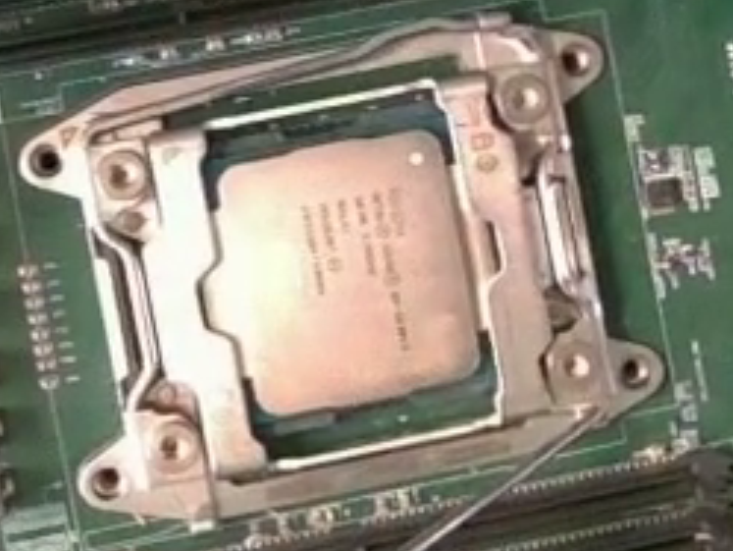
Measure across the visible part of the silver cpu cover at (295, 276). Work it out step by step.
Real size ≈ 8.2 cm
Opposite edges: (105, 313), (582, 222)
Apparent size = √((582 − 105)² + (313 − 222)²) = 486 px
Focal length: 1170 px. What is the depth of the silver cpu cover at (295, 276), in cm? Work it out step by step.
Distance = focal length × real size ÷ apparent size = 1170 × 8.2 ÷ 486 = 19.7 cm
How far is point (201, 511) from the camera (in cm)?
19.8
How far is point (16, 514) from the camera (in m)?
0.198
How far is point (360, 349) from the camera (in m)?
0.195
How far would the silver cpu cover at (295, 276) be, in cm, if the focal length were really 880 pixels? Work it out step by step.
Distance = focal length × real size ÷ apparent size = 880 × 8.2 ÷ 486 = 14.8 cm
